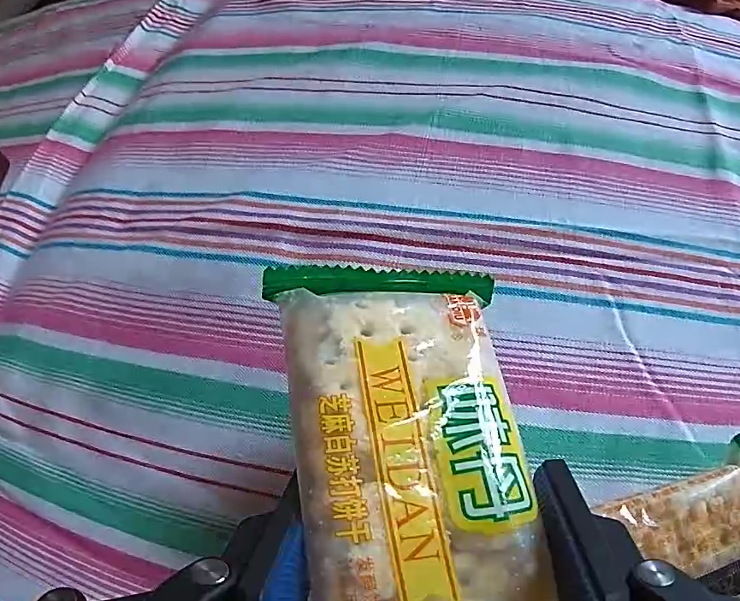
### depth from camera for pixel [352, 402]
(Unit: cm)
approx. 11.1 cm

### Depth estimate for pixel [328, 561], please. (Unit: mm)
approx. 93 mm

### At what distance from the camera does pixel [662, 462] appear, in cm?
approx. 13.5 cm

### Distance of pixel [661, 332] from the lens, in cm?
approx. 15.7 cm

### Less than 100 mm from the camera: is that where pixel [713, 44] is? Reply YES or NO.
NO

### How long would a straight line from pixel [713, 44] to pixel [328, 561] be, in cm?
approx. 32.1 cm

